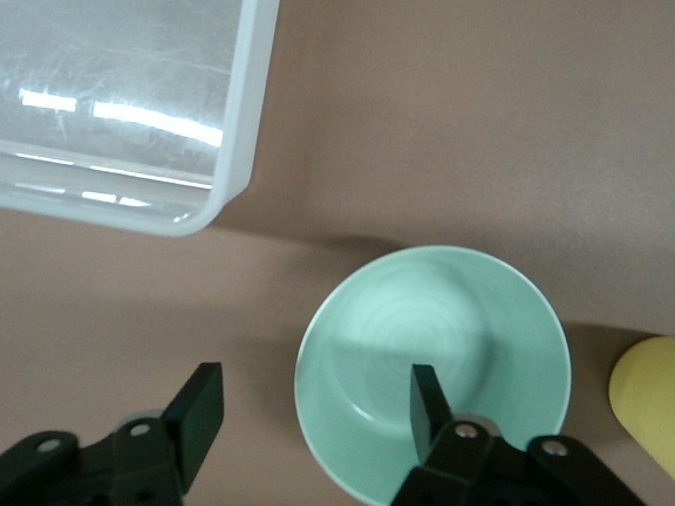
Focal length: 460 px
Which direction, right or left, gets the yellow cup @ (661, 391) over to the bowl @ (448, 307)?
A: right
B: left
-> B
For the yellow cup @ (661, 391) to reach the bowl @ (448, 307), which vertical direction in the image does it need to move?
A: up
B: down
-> A
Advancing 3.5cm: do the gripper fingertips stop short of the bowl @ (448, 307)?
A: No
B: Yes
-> B
